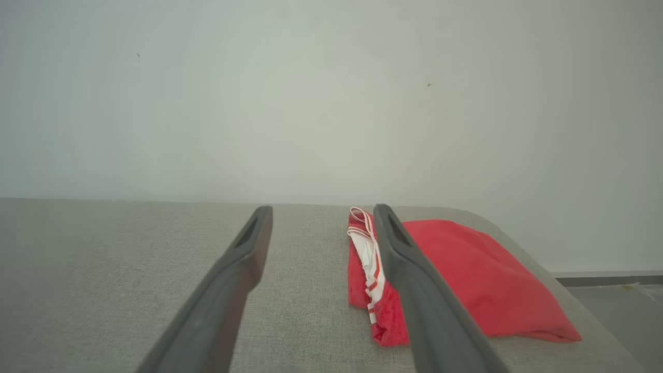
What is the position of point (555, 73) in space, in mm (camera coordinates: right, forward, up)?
(444, 484, 262)

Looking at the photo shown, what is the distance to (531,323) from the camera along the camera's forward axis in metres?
0.219

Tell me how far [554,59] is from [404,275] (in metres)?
0.647

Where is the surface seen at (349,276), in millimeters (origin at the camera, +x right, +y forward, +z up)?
(20, 276, -78)

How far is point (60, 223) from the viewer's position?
346 mm

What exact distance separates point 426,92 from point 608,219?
60.1 centimetres

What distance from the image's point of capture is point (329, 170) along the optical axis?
0.569 m

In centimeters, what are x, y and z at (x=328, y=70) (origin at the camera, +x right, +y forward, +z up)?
(-0.6, 48.5, 26.0)

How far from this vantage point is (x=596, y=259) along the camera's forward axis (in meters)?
0.673

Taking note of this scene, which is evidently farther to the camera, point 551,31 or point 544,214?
point 544,214

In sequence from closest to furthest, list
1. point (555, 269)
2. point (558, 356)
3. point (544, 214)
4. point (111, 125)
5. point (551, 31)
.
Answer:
1. point (558, 356)
2. point (551, 31)
3. point (111, 125)
4. point (544, 214)
5. point (555, 269)

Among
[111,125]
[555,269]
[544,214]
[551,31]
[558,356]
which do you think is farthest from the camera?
[555,269]

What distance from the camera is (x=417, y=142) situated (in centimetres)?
54.3

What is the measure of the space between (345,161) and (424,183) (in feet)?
0.623

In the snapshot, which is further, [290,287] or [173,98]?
[173,98]

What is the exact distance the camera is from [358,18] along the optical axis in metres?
0.451

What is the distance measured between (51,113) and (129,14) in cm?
28.8

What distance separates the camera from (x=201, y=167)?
566mm

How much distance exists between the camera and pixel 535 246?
654mm

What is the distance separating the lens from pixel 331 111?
51.6cm

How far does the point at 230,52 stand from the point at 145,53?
0.167m

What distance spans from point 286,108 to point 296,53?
102 mm
